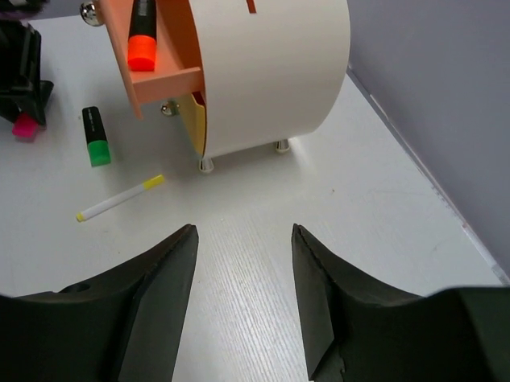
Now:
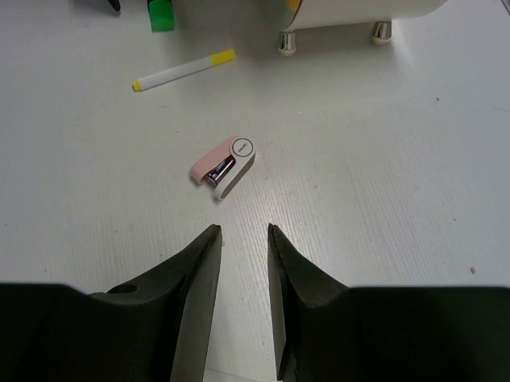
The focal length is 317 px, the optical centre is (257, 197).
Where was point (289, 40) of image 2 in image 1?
[207, 163]
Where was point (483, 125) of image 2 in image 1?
[372, 206]
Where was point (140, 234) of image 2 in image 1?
hidden
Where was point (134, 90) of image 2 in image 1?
[79, 221]
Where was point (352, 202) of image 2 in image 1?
[273, 290]
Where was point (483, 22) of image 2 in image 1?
[360, 124]
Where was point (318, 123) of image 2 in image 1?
[238, 226]
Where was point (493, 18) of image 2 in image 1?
[366, 119]
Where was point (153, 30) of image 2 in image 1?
[92, 165]
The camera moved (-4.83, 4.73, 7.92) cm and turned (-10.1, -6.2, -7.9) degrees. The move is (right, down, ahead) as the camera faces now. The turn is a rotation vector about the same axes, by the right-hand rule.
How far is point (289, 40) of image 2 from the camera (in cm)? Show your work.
Match in image 1: (207, 163)
Lens distortion: small
With the camera's turn undone = (207, 163) rotated by (10.1, 6.2, 7.9) degrees = (250, 101)
Shift in y = 101 - 40 = 61 px
Pixels from centre = 101 - 197 = -96 px
Depth = (focal length * move down - pixels from centre * move ahead) / shift = (317 * 4.73 - (-96) * 7.92) / 61 = (1499.41 - (-760.32)) / 61 = 2259.73 / 61 = 37.0 cm
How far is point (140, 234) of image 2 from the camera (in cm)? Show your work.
Match in image 1: hidden, so can't triangulate
Estimated depth ≈ 30.7 cm
